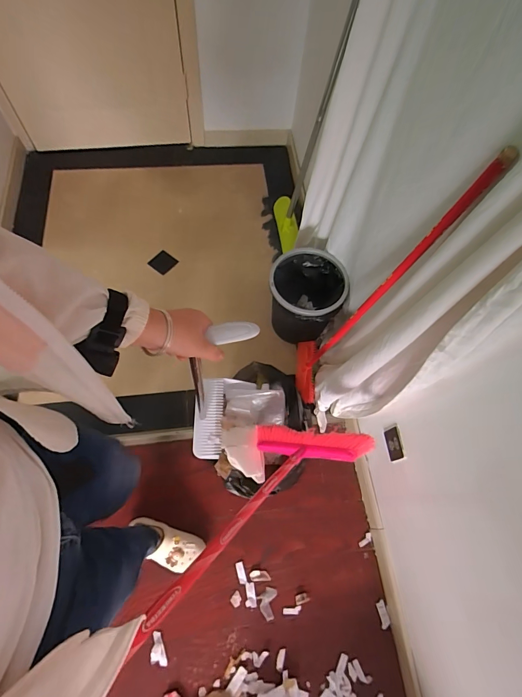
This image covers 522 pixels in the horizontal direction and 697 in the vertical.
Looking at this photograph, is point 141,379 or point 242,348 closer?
point 141,379

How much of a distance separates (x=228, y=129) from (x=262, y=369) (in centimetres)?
137.6

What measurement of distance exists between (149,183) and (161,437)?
1.187 meters

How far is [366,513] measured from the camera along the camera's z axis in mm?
1164

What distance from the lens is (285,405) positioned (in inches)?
44.83

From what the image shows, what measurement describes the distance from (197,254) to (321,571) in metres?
1.364

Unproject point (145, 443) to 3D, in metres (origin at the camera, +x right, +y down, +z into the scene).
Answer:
(-0.399, 0.328, 1.236)

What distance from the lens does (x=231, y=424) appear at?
3.601 feet

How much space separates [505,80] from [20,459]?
756 mm

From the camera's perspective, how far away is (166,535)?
108.2 centimetres

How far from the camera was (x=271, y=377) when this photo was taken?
1196 millimetres

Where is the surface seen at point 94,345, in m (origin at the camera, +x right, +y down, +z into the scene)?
(-0.191, -0.003, 0.413)

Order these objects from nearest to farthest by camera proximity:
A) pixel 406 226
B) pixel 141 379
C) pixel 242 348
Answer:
pixel 406 226 → pixel 141 379 → pixel 242 348

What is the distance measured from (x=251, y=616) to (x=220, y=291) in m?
1.223

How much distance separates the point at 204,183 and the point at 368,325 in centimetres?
119.7

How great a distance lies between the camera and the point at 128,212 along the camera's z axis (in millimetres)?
1674

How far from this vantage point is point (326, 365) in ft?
4.322

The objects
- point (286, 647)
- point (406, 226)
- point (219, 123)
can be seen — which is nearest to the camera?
point (406, 226)

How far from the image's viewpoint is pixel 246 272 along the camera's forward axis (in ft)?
5.452

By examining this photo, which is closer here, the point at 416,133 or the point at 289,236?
the point at 416,133

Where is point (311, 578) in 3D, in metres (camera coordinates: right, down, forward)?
(0.154, 0.703, 1.097)

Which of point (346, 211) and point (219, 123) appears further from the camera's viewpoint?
point (219, 123)

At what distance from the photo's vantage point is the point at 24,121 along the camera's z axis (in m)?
1.723
